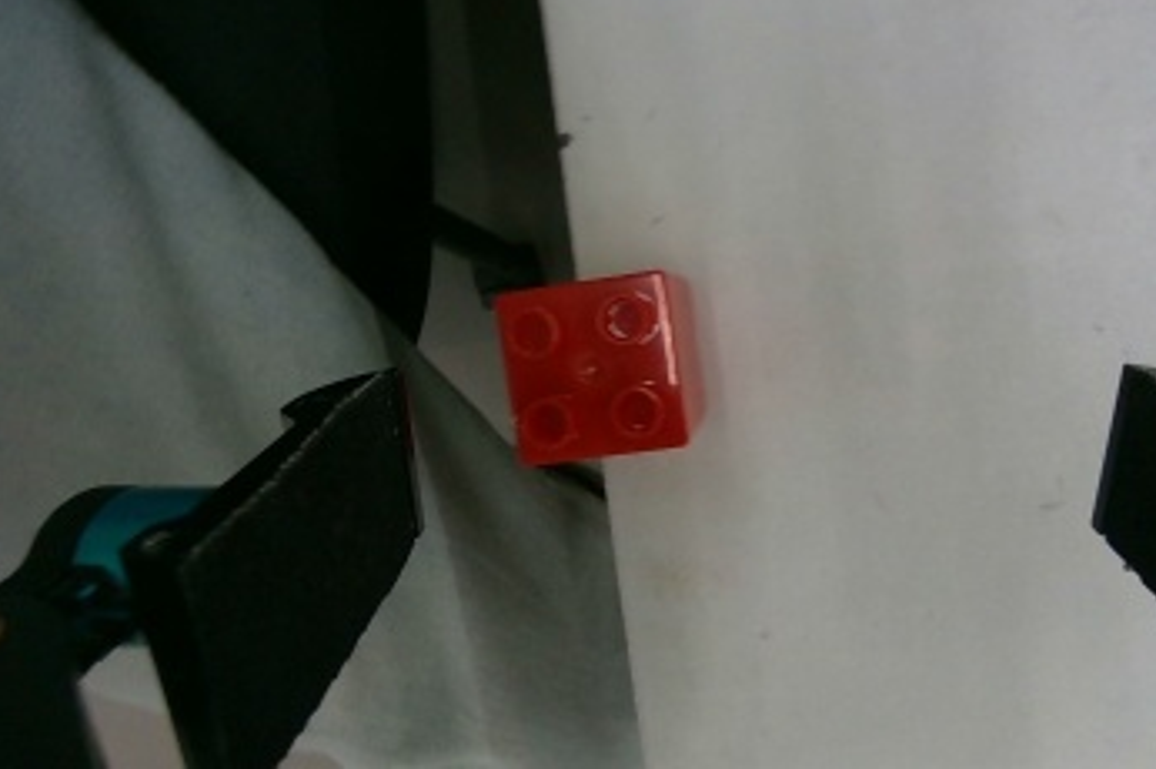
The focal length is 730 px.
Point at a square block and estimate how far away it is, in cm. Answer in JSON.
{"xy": [606, 366], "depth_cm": 12.6}
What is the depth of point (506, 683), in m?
0.26
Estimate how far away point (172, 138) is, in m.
0.25
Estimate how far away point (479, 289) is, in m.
0.64
